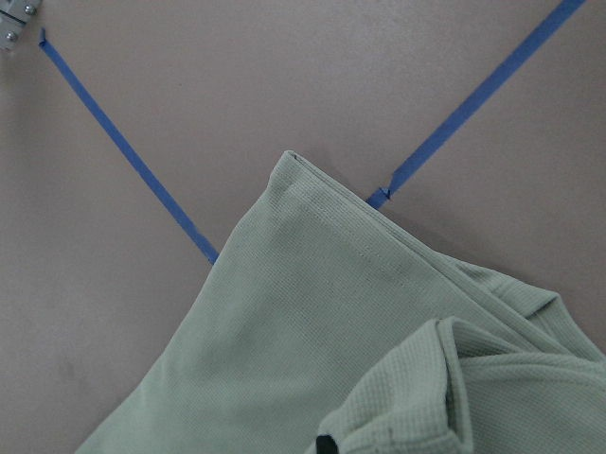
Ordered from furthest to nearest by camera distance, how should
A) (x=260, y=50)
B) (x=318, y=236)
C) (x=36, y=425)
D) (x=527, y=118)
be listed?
1. (x=36, y=425)
2. (x=260, y=50)
3. (x=318, y=236)
4. (x=527, y=118)

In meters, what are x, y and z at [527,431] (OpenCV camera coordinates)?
(0.120, 0.111, 0.234)

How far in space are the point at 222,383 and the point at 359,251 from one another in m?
0.14

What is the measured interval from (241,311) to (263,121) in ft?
0.47

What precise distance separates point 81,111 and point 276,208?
22.1 centimetres

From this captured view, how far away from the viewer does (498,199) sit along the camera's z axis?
26.4 cm

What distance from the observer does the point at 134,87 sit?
0.38 meters

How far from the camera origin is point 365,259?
290 millimetres

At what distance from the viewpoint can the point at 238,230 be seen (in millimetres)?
324

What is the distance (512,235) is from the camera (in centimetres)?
25.9

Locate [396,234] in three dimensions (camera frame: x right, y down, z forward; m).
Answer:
(0.059, 0.005, 0.283)

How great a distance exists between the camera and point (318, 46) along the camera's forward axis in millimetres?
315

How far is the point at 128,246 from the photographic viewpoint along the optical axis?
365mm

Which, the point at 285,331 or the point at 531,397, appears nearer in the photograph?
the point at 531,397

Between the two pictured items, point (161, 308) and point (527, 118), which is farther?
point (161, 308)

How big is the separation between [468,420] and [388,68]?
0.22 metres

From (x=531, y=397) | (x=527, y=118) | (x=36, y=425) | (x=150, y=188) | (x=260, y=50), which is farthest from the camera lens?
(x=36, y=425)

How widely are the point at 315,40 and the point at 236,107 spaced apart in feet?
0.25

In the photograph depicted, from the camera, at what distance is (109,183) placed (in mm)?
379

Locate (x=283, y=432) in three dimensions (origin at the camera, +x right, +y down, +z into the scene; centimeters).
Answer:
(-1.4, 14.3, 30.2)

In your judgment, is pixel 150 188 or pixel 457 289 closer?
pixel 457 289

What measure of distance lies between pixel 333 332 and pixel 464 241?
0.10 metres

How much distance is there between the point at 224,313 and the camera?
32.4 cm
